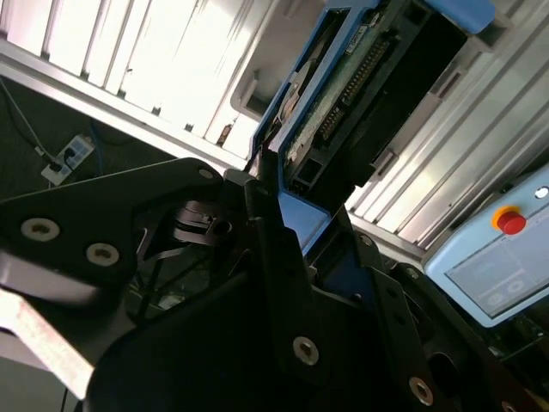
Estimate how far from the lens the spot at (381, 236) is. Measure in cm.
49.0 cm.
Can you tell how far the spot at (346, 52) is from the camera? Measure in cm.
13.1 cm.
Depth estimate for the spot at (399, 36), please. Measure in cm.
10.7 cm.
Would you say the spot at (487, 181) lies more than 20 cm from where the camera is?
Yes.
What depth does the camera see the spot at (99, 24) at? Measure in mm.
335 mm.
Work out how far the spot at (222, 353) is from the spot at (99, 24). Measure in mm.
379 mm.
